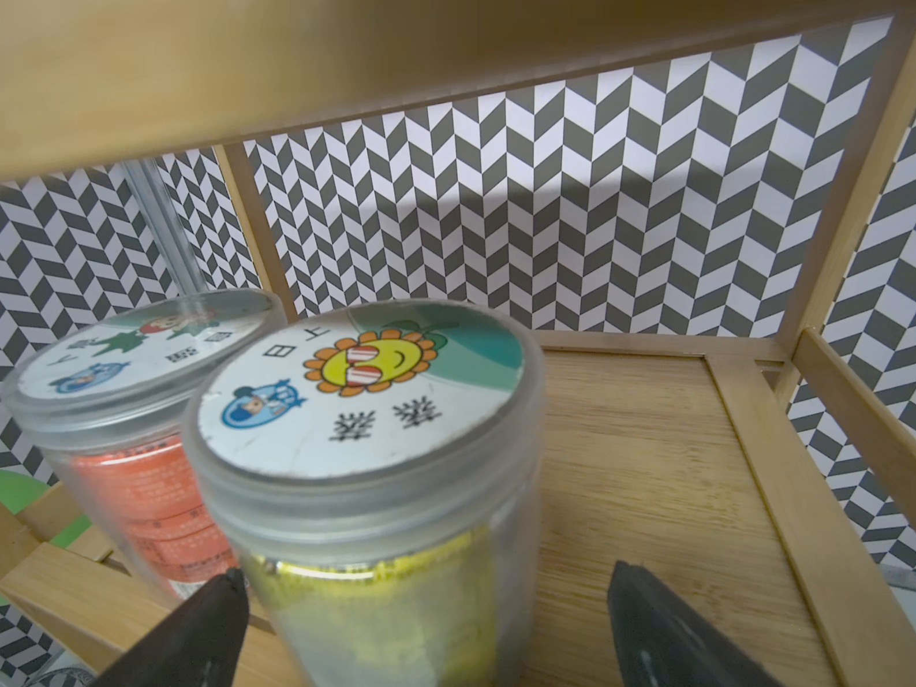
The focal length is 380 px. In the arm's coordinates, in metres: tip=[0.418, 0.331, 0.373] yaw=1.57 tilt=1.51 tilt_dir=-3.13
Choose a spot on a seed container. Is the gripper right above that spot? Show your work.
Seed container: pixel (359, 391)
Spot straight below the gripper: (407, 585)
Offset right in the picture ≈ -0.004 m
Offset up in the picture ≈ 0.015 m
Picture right, in the arm's axes = (cos(yaw), sin(yaw)) = (cos(1.57), sin(1.57)) = (0.001, 1.000)
Picture up, in the arm's axes = (-sin(yaw), cos(yaw)) = (-1.000, 0.001)
Move = offset right × picture right + offset up × picture up = -0.004 × (0.001, 1.000) + 0.015 × (-1.000, 0.001) = (-0.015, -0.004) m
New position = tip + move = (0.418, 0.331) + (-0.015, -0.004) = (0.403, 0.327) m
Length of the move = √((-0.015)² + (-0.004)²) = 0.016 m
Lined up (within 0.02 m)? 0.016 < 0.02, so yes
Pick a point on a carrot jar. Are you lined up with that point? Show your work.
Carrot jar: pixel (131, 371)
Spot straight below the gripper: (407, 585)
Offset right in the picture ≈ -0.074 m
Offset up in the picture ≈ 0.037 m
Picture right, in the arm's axes = (cos(yaw), sin(yaw)) = (cos(1.57), sin(1.57)) = (0.001, 1.000)
Picture up, in the arm's axes = (-sin(yaw), cos(yaw)) = (-1.000, 0.001)
Move = offset right × picture right + offset up × picture up = -0.074 × (0.001, 1.000) + 0.037 × (-1.000, 0.001) = (-0.037, -0.074) m
New position = tip + move = (0.418, 0.331) + (-0.037, -0.074) = (0.381, 0.257) m
Length of the move = √((-0.037)² + (-0.074)²) = 0.083 m
Lined up (within 0.02 m)? 0.083 ≥ 0.02, so no
